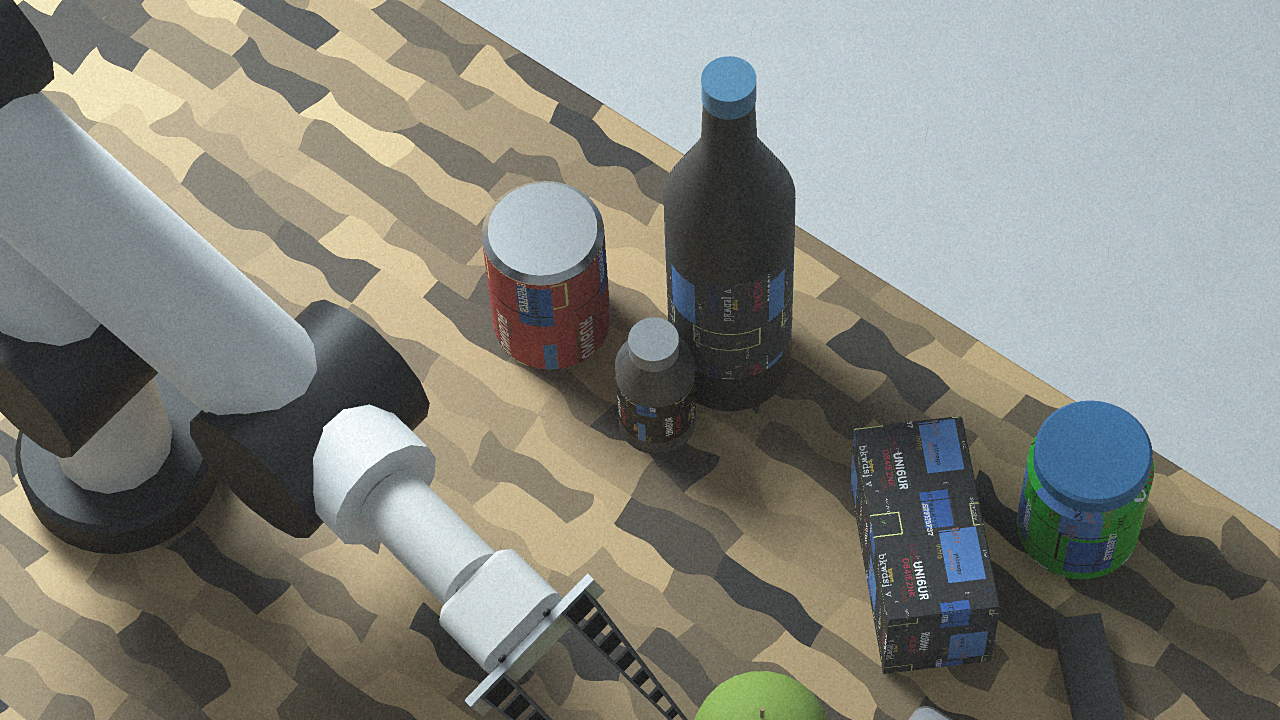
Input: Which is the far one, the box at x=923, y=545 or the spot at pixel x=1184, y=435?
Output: the spot at pixel x=1184, y=435
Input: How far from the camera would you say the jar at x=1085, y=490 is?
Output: 1.70 m
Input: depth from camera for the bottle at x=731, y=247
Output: 1.68 m
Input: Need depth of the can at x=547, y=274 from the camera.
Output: 1.77 m
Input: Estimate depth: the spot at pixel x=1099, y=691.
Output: 1.73 m
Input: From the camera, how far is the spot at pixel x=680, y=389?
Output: 1.77 m
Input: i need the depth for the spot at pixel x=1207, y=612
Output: 1.77 m
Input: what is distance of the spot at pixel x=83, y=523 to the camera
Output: 1.78 m
